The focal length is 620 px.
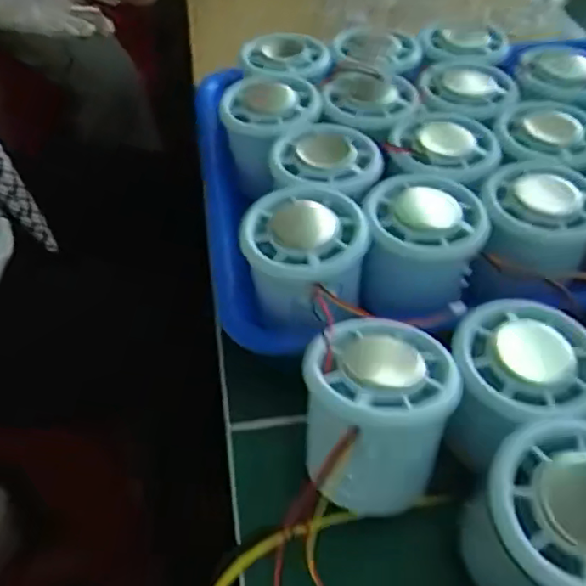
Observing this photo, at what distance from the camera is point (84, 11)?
2.008 feet

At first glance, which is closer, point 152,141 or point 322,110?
point 322,110

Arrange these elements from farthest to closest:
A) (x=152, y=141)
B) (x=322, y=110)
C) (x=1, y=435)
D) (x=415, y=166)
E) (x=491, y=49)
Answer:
(x=152, y=141) > (x=1, y=435) > (x=491, y=49) > (x=322, y=110) > (x=415, y=166)

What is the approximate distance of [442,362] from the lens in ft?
0.773

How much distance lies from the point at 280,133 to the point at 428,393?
0.170 meters

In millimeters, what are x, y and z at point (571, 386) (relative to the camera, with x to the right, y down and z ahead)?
(103, 35, 231)

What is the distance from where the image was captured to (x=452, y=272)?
11.31 inches

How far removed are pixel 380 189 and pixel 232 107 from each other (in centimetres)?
10.9

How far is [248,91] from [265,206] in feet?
0.335

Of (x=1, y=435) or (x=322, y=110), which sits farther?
(x=1, y=435)

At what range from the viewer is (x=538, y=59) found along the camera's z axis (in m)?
0.379

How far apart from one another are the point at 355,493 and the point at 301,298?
0.270 ft

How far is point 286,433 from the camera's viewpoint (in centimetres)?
28.9

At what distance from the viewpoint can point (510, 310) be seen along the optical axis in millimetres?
255

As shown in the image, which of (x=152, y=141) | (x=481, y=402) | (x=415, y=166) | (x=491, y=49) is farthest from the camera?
(x=152, y=141)

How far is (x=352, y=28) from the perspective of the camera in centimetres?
40.2

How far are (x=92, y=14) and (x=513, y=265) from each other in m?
0.515

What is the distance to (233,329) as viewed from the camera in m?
0.280

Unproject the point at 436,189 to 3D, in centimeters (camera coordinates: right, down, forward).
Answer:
(6.9, -4.9, 29.8)

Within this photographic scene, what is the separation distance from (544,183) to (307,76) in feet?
0.501

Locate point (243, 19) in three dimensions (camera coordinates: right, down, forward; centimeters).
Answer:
(-4.6, -25.4, 58.2)

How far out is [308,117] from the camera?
1.103 feet

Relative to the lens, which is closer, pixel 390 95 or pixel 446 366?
pixel 446 366
